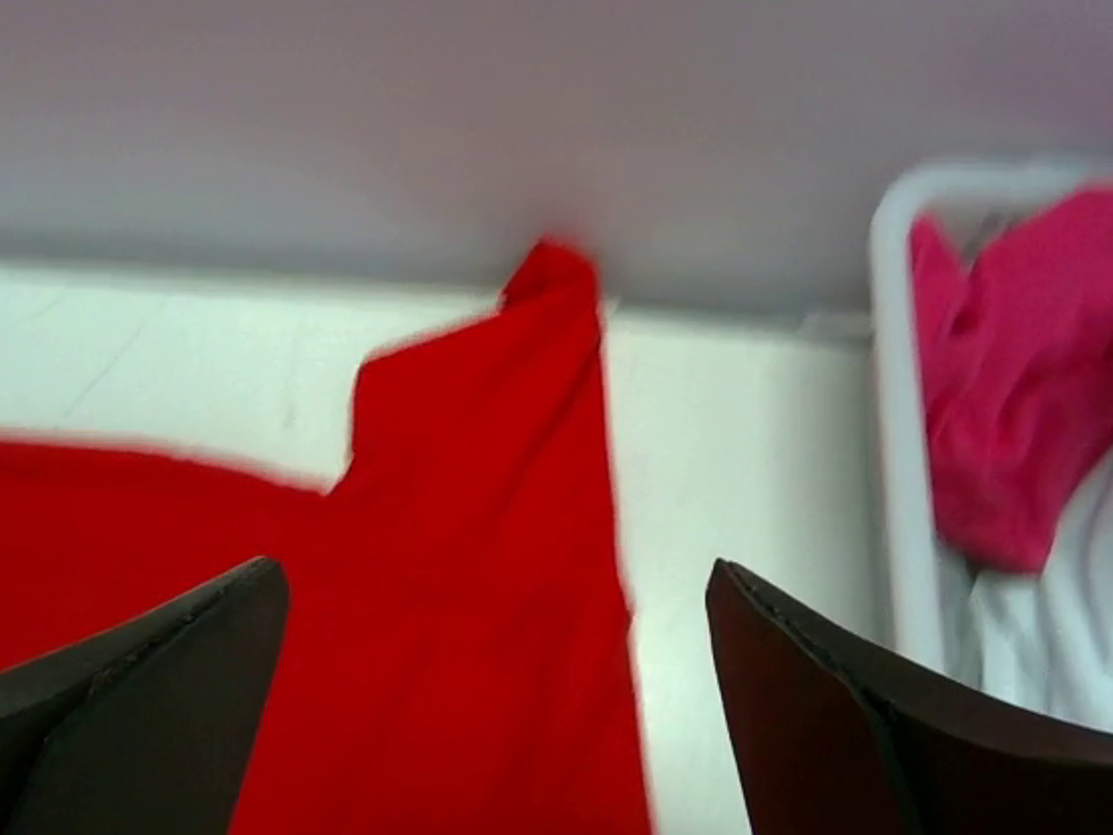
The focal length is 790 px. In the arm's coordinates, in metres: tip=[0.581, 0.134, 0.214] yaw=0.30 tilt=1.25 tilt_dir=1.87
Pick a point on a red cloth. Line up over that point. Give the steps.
Red cloth: at (1031, 386)
Spot straight below the gripper: (517, 697)
Offset right in the image ≈ 0.182 m
Offset up in the image ≈ 0.095 m
Image right, in the arm's axes = (cos(yaw), sin(yaw)) = (cos(0.30), sin(0.30)) = (0.955, 0.296)
Image up, in the arm's axes = (-sin(yaw), cos(yaw)) = (-0.296, 0.955)
Move = offset right * image right + offset up * image up = 0.182 * (0.955, 0.296) + 0.095 * (-0.296, 0.955) = (0.146, 0.145) m
New position = tip + move = (0.581, 0.134) + (0.146, 0.145) = (0.727, 0.279) m
Distance to move = sqrt(0.146^2 + 0.145^2) = 0.206 m
Lined up to begin with (within 0.02 m)? 0.206 >= 0.02, so no
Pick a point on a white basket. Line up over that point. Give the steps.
White basket: at (977, 195)
Spot straight below the gripper: (517, 697)
Offset right in the image ≈ 0.177 m
Offset up in the image ≈ 0.176 m
Image right, in the arm's axes = (cos(yaw), sin(yaw)) = (cos(0.30), sin(0.30)) = (0.955, 0.296)
Image up, in the arm's axes = (-sin(yaw), cos(yaw)) = (-0.296, 0.955)
Move = offset right * image right + offset up * image up = 0.177 * (0.955, 0.296) + 0.176 * (-0.296, 0.955) = (0.117, 0.220) m
New position = tip + move = (0.581, 0.134) + (0.117, 0.220) = (0.698, 0.354) m
Distance to move = sqrt(0.117^2 + 0.220^2) = 0.249 m
Lined up to begin with (within 0.02 m)? 0.249 >= 0.02, so no
